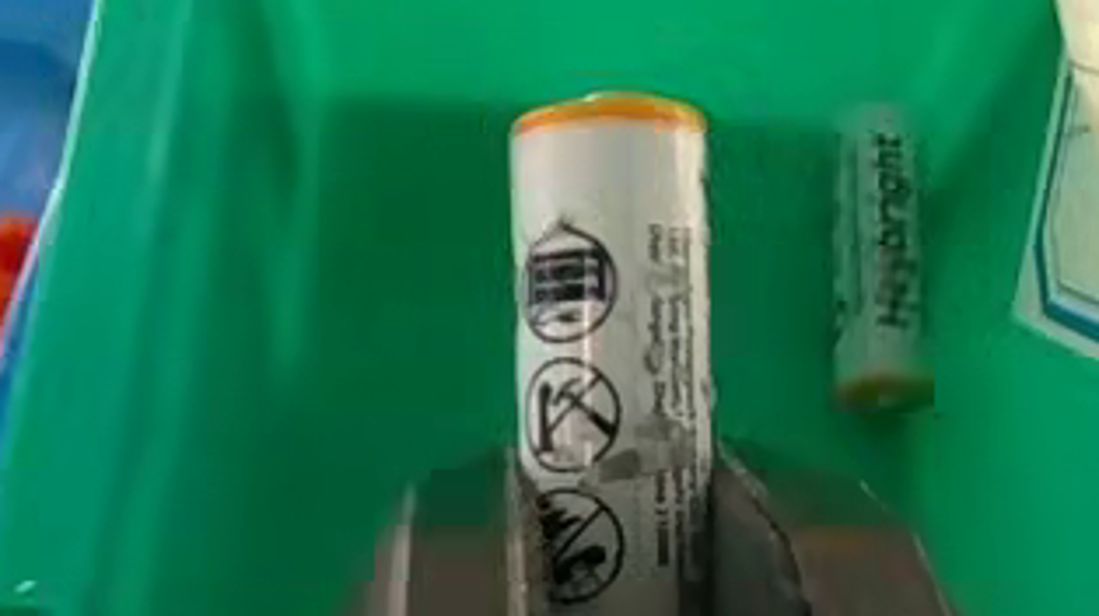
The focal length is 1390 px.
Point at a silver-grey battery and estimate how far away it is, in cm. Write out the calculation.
Pixel: (876, 166)
Opposite edges: (834, 257), (922, 257)
Size in the image = 922 - 834 = 88 px
Physical size ≈ 1.3 cm
Depth = focal length × physical size / size in the image = 1390 × 1.3 / 88 = 20.5 cm
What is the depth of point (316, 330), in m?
0.21
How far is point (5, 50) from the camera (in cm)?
17.9
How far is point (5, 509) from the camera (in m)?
0.12
